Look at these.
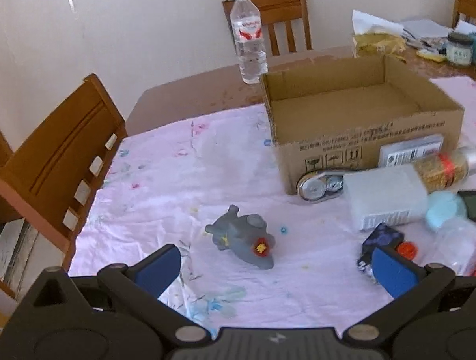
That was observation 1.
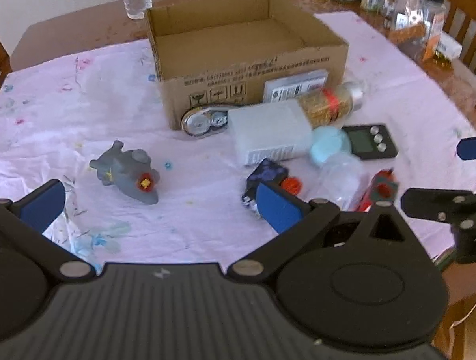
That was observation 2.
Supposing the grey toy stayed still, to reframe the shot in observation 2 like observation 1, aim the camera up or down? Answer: up
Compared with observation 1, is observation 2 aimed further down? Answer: yes
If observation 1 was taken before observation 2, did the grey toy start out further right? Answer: yes
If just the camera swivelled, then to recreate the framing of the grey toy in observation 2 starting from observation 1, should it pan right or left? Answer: right
